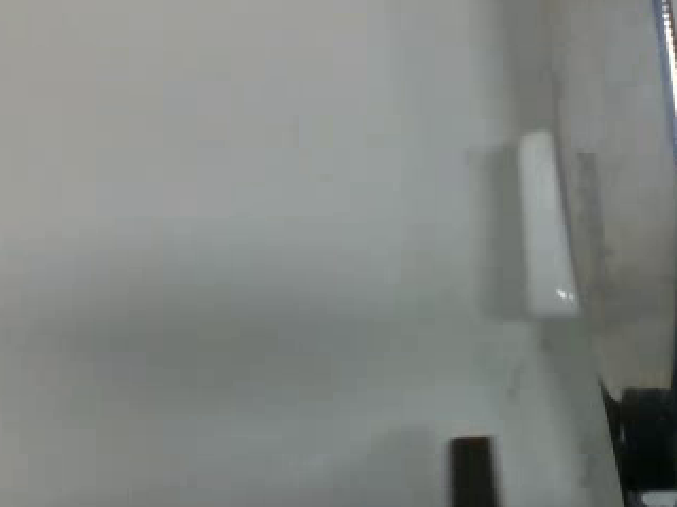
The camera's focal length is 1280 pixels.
(1) is the surface at (226, 204) closer than 600mm to the camera
Solution: yes
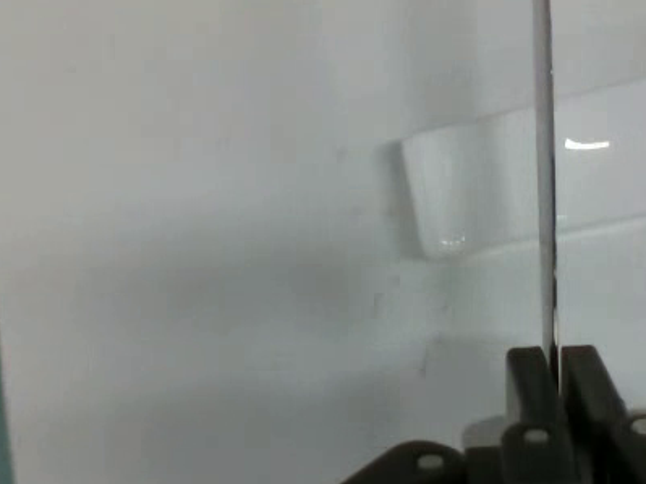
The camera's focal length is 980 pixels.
(2) is the surface at (622, 266) closer than 560mm to the camera
Solution: yes
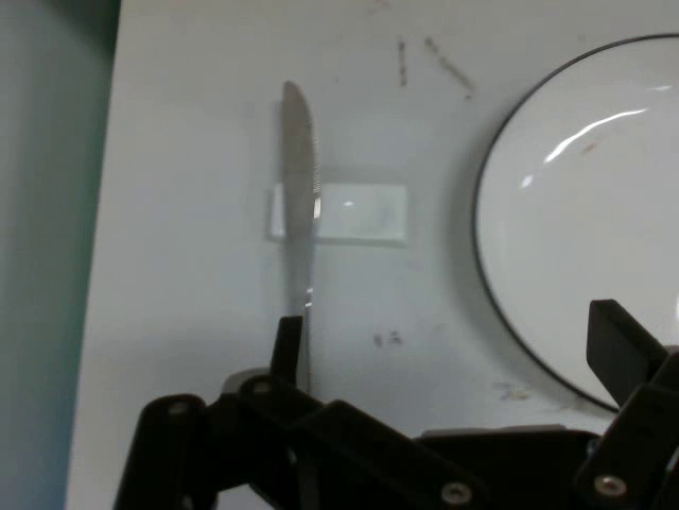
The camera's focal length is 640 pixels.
(3) is the surface at (54, 319) closer than 200mm to the camera
Solution: no
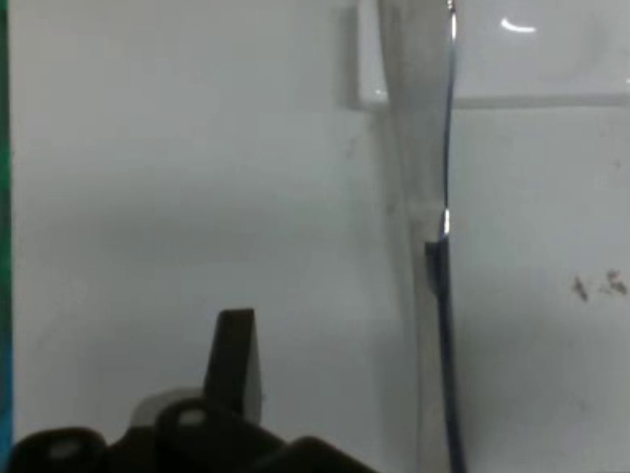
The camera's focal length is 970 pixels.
(4) is the surface at (315, 362) closer than 700mm to the camera
Solution: yes
